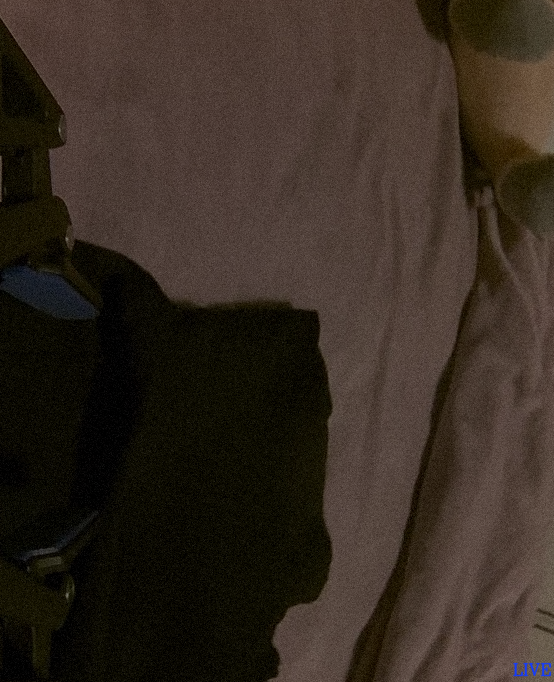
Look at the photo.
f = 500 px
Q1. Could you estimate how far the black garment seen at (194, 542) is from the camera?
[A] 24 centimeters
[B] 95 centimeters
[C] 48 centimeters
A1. [A]

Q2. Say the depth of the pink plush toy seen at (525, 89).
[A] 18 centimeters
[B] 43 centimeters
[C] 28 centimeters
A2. [B]

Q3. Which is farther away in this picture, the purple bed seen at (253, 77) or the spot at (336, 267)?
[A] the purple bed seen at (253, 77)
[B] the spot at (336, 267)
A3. [B]

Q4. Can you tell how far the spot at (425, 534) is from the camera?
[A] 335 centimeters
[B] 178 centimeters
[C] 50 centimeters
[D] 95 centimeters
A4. [C]

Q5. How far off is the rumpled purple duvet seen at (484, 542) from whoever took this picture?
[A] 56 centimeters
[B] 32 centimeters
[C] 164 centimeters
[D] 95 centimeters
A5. [A]

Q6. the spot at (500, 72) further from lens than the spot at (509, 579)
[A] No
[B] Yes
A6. [A]

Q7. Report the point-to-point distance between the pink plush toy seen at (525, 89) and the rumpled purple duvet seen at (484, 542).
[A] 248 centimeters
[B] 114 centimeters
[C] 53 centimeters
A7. [C]

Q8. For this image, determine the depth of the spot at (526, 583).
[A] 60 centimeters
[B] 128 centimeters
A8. [A]

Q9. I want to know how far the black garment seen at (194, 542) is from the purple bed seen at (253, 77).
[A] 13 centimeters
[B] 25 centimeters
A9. [B]

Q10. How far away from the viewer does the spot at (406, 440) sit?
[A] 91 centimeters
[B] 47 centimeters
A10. [B]

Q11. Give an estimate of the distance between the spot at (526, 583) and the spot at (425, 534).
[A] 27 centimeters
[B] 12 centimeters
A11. [A]

